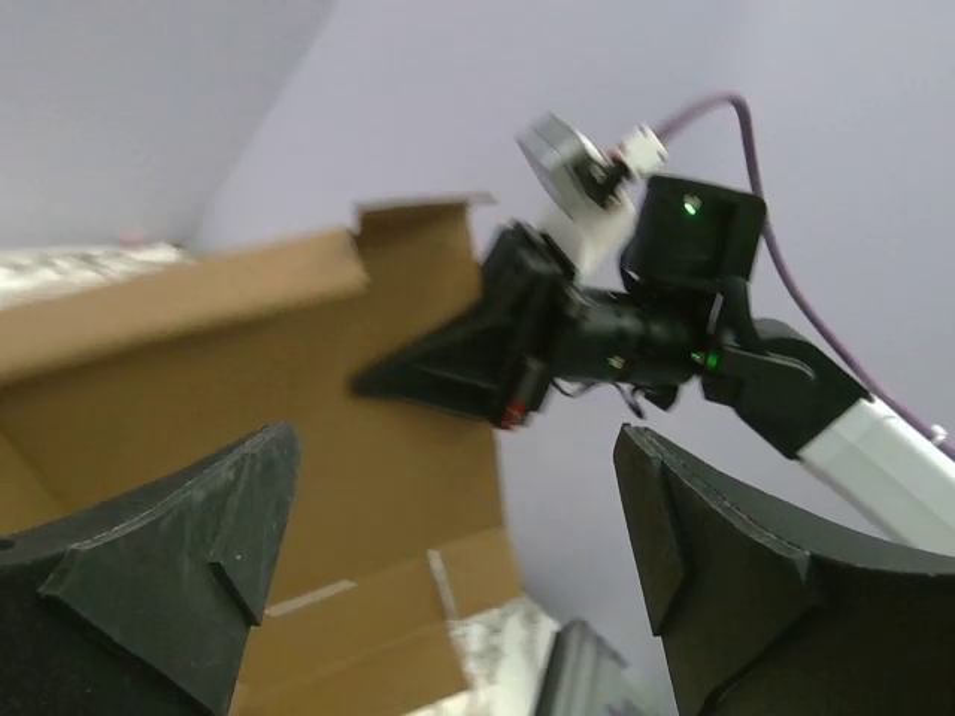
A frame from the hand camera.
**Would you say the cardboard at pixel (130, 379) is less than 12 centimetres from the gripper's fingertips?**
no

